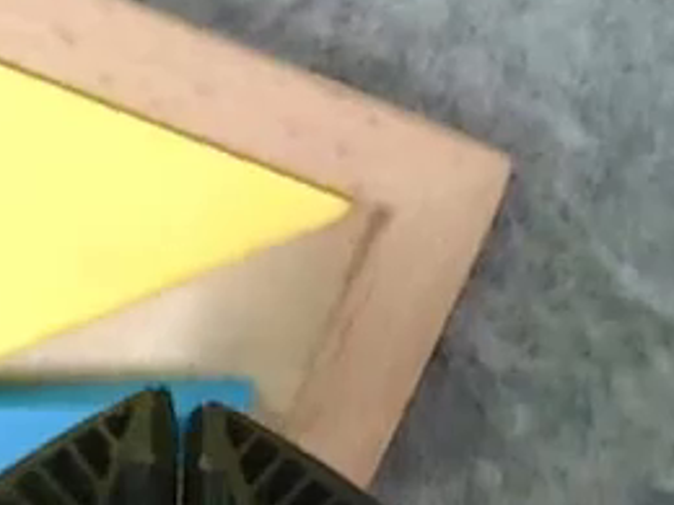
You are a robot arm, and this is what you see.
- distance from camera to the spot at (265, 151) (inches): 4.9
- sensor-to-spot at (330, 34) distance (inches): 5.0
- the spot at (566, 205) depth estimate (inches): 5.3
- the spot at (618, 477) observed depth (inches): 5.6
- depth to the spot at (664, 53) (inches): 5.2
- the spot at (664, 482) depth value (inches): 5.7
